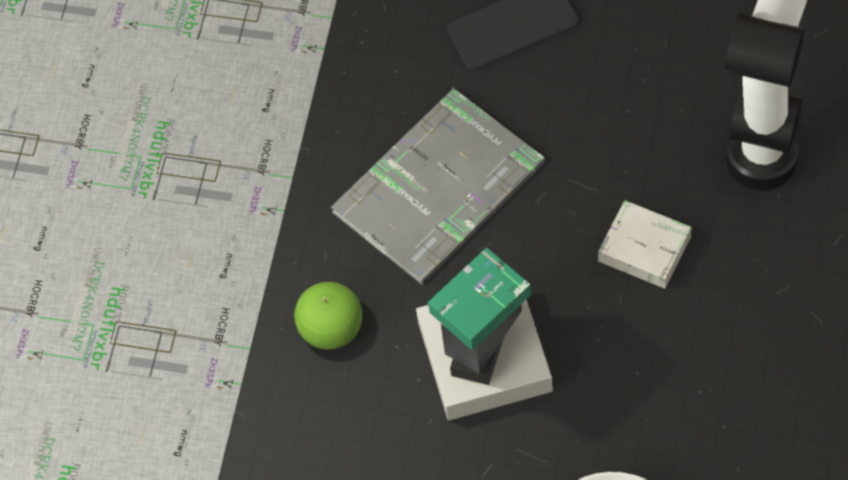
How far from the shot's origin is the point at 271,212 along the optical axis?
3.69 metres

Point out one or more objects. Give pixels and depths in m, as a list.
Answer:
- box (479,298): 2.650 m

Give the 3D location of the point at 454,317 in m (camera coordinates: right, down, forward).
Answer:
(0.032, 0.082, 2.642)

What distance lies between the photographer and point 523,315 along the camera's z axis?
9.136 ft

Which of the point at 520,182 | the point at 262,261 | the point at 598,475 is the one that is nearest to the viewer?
the point at 598,475

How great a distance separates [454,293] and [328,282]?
0.20m

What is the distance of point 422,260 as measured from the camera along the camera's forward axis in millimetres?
2855

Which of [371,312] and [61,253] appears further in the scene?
[61,253]

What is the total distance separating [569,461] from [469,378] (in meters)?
0.14

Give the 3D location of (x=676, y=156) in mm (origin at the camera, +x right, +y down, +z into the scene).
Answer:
(295, -98, 2910)

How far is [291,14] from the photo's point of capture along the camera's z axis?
384.9 cm

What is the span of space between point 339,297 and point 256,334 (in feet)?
0.40

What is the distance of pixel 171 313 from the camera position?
11.896 feet

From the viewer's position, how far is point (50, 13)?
12.728ft

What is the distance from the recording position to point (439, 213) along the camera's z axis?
288.1cm

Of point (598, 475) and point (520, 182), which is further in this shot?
point (520, 182)

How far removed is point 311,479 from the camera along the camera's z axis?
2754 millimetres

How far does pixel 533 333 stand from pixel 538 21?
1.413 ft
